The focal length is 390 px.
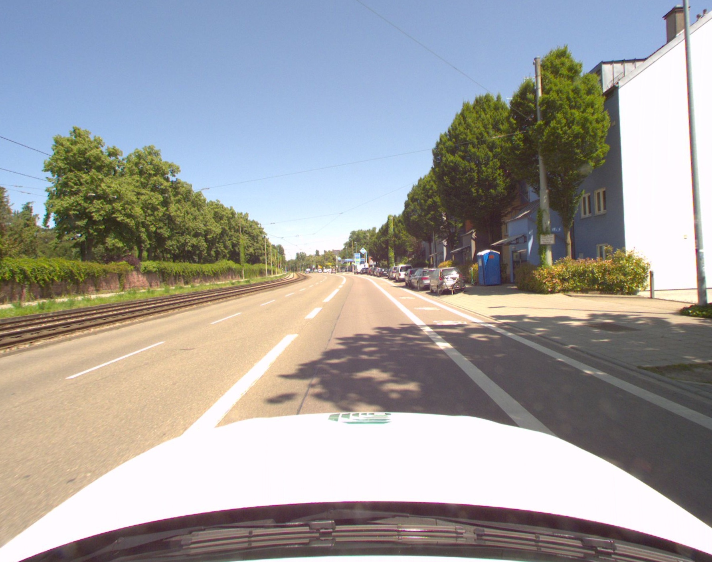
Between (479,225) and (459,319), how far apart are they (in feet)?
61.9

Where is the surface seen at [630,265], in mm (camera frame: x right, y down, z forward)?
(11986, -706, 16910)

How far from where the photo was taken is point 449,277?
21534 mm

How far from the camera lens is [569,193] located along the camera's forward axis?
56.9 ft

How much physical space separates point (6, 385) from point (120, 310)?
1457cm

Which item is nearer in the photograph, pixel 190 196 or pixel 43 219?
pixel 43 219

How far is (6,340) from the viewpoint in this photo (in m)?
11.2

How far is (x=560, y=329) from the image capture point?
29.8 feet

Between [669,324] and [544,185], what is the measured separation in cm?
1028

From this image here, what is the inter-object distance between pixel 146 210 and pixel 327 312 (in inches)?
1373

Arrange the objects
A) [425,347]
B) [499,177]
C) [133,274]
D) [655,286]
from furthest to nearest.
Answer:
1. [133,274]
2. [499,177]
3. [655,286]
4. [425,347]

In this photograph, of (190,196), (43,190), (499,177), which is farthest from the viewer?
(190,196)

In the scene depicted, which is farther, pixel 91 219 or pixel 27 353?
pixel 91 219

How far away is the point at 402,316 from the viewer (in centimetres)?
1209

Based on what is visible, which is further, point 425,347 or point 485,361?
point 425,347

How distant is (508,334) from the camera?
877 cm

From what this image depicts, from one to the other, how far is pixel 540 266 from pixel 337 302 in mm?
9383

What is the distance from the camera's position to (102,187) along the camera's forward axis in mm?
35038

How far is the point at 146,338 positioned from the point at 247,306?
8318 millimetres

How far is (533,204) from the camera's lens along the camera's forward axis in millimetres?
23471

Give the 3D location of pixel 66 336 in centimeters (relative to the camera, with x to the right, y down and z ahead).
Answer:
(-817, 154, 1099)

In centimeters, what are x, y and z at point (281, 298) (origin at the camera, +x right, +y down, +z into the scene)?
(-411, 95, 2141)

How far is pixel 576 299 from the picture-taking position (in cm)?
1503
